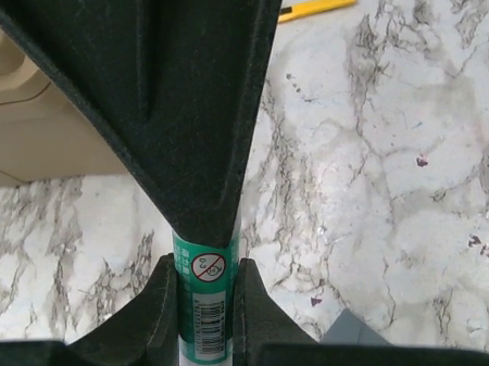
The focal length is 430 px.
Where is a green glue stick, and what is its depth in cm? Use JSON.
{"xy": [208, 269], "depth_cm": 11.8}
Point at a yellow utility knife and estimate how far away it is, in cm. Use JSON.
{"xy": [340, 0], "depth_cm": 43.7}
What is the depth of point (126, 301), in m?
0.408
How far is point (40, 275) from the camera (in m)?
0.444
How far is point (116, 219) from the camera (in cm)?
43.8
